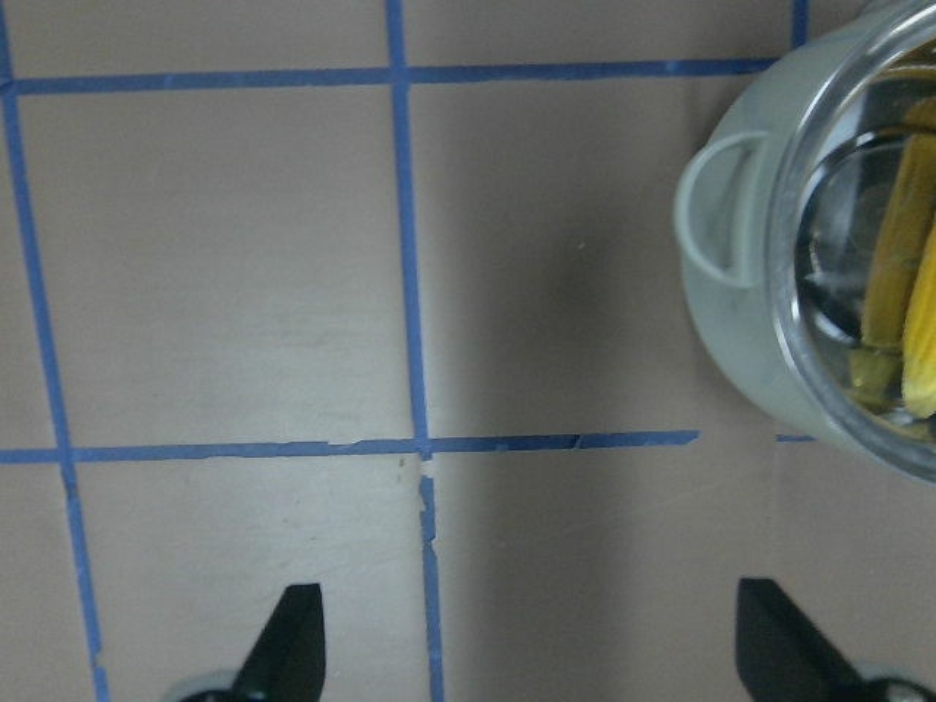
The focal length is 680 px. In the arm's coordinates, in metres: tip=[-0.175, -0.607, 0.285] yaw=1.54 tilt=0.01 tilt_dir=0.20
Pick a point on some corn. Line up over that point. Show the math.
Corn: pixel (908, 215)
Going straight down, the gripper lands at: (493, 387)
Error right in the image ≈ 0.237 m
Error up in the image ≈ 0.102 m
Image right, in the arm's axes = (cos(yaw), sin(yaw)) = (cos(1.54), sin(1.54)) = (0.031, 1.000)
Image up, in the arm's axes = (-sin(yaw), cos(yaw)) = (-1.000, 0.031)
Move = error right × image right + error up × image up = 0.237 × (0.031, 1.000) + 0.102 × (-1.000, 0.031) = (-0.095, 0.240) m
Goal = tip + move = (-0.175, -0.607) + (-0.095, 0.240) = (-0.270, -0.367) m
Distance to move = √((-0.095)² + 0.240²) = 0.258 m
Lined up before the move (within 0.02 m)? 0.258 ≥ 0.02, so no
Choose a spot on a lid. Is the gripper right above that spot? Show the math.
Lid: pixel (853, 205)
Going straight down, the gripper lands at: (493, 387)
Error right in the image ≈ 0.206 m
Error up in the image ≈ 0.108 m
Image right, in the arm's axes = (cos(yaw), sin(yaw)) = (cos(1.54), sin(1.54)) = (0.031, 1.000)
Image up, in the arm's axes = (-sin(yaw), cos(yaw)) = (-1.000, 0.031)
Move = error right × image right + error up × image up = 0.206 × (0.031, 1.000) + 0.108 × (-1.000, 0.031) = (-0.102, 0.209) m
Goal = tip + move = (-0.175, -0.607) + (-0.102, 0.209) = (-0.277, -0.398) m
Distance to move = √((-0.102)² + 0.209²) = 0.233 m
Lined up (within 0.02 m)? 0.233 ≥ 0.02, so no
